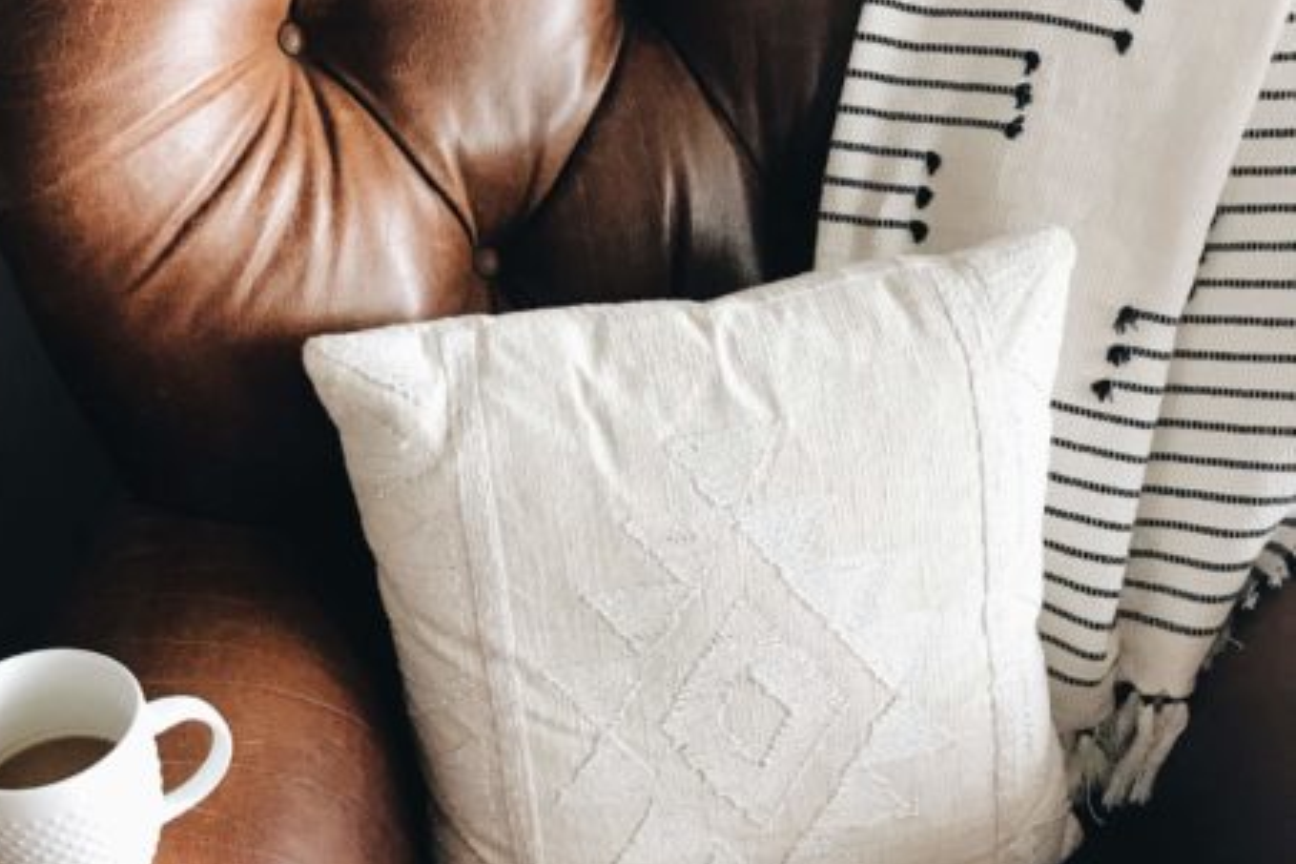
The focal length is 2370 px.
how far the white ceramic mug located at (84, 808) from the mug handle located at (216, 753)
~3.9 inches
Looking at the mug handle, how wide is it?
~1.4 inches
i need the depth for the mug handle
~44.9 inches
